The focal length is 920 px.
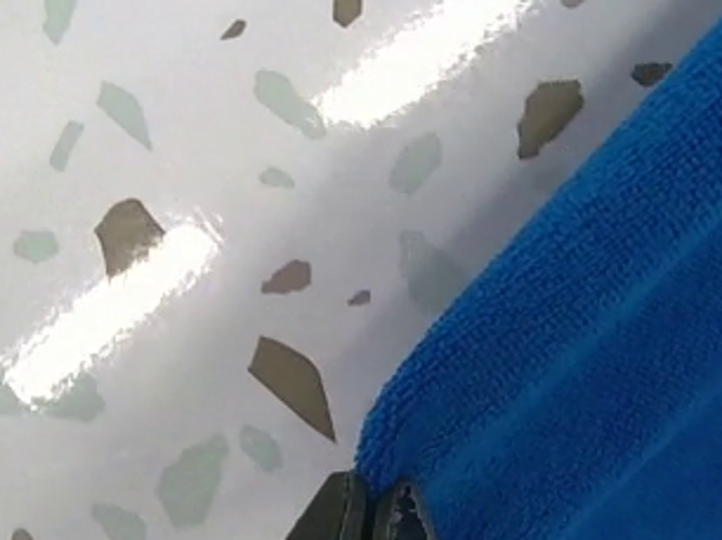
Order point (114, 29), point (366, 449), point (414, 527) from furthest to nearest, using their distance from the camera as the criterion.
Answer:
point (114, 29)
point (366, 449)
point (414, 527)

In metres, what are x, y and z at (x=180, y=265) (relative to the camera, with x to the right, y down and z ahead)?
(-0.038, -0.001, 0.197)

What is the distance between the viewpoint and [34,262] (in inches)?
7.74

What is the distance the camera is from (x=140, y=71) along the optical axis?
0.193 m

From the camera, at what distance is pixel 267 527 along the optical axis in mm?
203

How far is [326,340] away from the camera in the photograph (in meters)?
0.199

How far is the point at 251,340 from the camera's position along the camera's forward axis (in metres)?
0.199

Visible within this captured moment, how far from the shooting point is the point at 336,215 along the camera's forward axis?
0.196 meters

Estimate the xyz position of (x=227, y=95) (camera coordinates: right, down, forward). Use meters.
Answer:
(-0.027, -0.035, 0.194)

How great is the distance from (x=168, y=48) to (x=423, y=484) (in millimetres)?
103

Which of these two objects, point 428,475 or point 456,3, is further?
point 456,3

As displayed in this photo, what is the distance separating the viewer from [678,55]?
7.65 inches

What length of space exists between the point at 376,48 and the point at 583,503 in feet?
0.340

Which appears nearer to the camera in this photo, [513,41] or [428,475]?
[428,475]

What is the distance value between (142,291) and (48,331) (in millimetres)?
22

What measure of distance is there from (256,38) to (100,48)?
0.031m

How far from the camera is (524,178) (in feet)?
0.643

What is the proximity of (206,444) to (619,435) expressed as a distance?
88mm

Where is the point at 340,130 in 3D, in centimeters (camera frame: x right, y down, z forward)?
(-0.4, -2.9, 19.5)

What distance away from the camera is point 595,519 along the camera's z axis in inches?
7.72

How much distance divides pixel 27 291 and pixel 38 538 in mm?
55

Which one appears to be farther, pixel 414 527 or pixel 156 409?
pixel 156 409

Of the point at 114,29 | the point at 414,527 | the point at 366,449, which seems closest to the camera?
the point at 414,527
